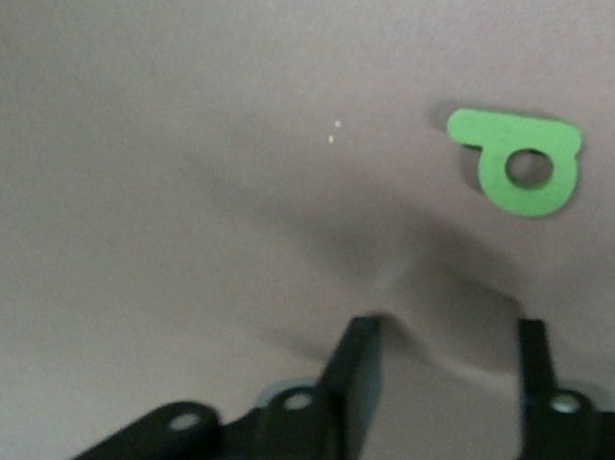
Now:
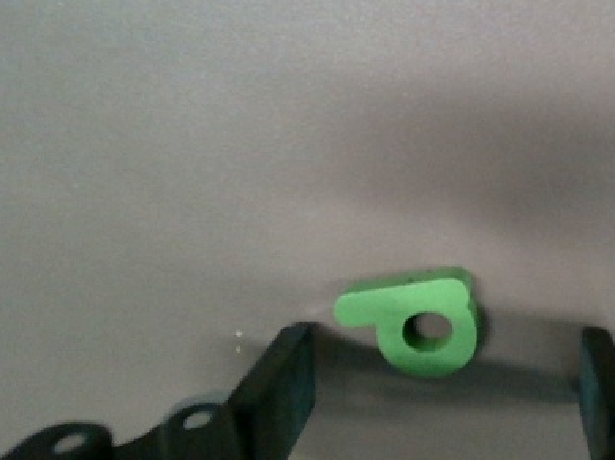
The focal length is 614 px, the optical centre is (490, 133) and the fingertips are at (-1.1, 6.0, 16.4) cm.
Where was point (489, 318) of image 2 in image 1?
[583, 178]
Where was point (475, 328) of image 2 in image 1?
[575, 177]
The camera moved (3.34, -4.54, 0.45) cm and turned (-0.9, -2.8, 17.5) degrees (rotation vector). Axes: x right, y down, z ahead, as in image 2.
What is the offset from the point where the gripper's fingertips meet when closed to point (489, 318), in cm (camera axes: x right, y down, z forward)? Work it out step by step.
Match in image 1: (583, 178)
Lens distortion: small
Corrected for the turn = (583, 178) rotated by (0.9, 2.8, -17.5) degrees = (621, 134)
Shift in y = 134 - 318 = -184 px
Pixels from centre = 134 - 133 = 1 px
Depth = (focal length * move down - pixels from centre * move ahead) / shift = (614 * (-4.54) - 1 * 0.45) / (-184) = (-2787.56 - 0.45) / (-184) = -2788.01 / (-184) = 15.2 cm
Right of the camera = (x - centre x) * depth / focal length = (489 - 490) * 15.2 / 614 = 0.0 cm
Down from the camera = (y - centre y) * depth / focal length = (318 - 133) * 15.2 / 614 = 4.6 cm
From the fingertips = (right, down, depth) - fingertips = (0.0, 4.6, 15.2) - (-1.1, 6.0, 16.4) = (1.1, -1.4, -1.2) cm
Between the fingers? maybe
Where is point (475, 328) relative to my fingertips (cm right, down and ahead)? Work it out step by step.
Match in image 1: (575, 177)
Lens distortion: small
Corrected for the turn = (575, 177) rotated by (0.9, 2.8, -17.5) degrees = (613, 135)
Shift in y = 135 - 328 = -193 px
Pixels from centre = 135 - 133 = 2 px
Depth = (focal length * move down - pixels from centre * move ahead) / shift = (614 * (-4.54) - 2 * 0.45) / (-193) = (-2787.56 - 0.9) / (-193) = -2788.46 / (-193) = 14.4 cm
Right of the camera = (x - centre x) * depth / focal length = (475 - 490) * 14.4 / 614 = -0.4 cm
Down from the camera = (y - centre y) * depth / focal length = (328 - 133) * 14.4 / 614 = 4.6 cm
From the fingertips = (right, down, depth) - fingertips = (-0.4, 4.6, 14.4) - (-1.1, 6.0, 16.4) = (0.7, -1.4, -2.0) cm
Between the fingers? maybe
